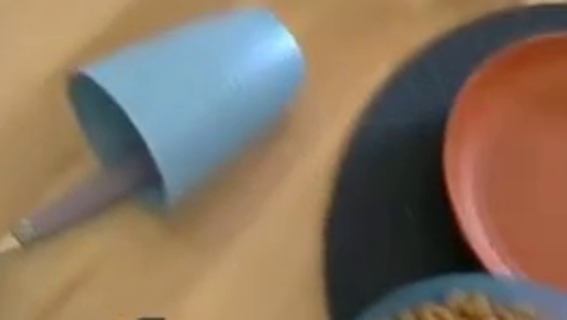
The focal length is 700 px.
Q1. I'd like the distance from the camera to point (537, 310).
A1. about 30.1 cm

Q2. Tell me which of point (431, 104) and point (208, 126) is more distant from the lens.
A2. point (431, 104)

Q3. Is it point (438, 94) or point (74, 234) that's closer to the camera?
A3. point (74, 234)

Q4. Judging from the image, how far is point (74, 234) from point (208, 126)?
A4. about 9.4 cm

Q5. From this vantage point, how far off is point (273, 120)?
A5. about 37.5 cm

Q6. Camera distance of point (338, 178)?
A6. about 39.1 cm

